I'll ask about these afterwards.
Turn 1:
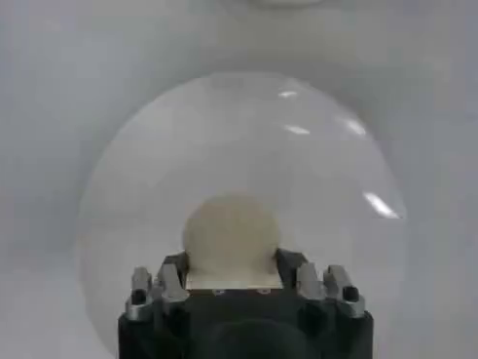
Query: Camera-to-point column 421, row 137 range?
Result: The camera is 14.0 in from point column 421, row 137.
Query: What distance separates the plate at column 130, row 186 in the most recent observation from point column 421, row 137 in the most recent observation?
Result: approx 12.1 in
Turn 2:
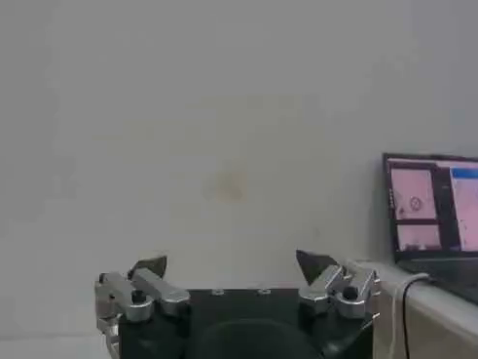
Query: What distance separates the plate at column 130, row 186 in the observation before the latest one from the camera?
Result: The plate at column 130, row 186 in the observation before the latest one sits about 10.6 in away.
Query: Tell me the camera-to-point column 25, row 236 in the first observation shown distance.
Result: That's 10.1 in.
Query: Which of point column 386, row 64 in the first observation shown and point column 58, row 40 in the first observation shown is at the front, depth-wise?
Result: It looks like point column 58, row 40 in the first observation shown is nearer.
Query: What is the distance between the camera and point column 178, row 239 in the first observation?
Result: Depth: 11.2 in.
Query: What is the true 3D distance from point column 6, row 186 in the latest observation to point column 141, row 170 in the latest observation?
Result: About 10.8 in.
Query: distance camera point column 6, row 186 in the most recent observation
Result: It's roughly 24.1 in from the lens.
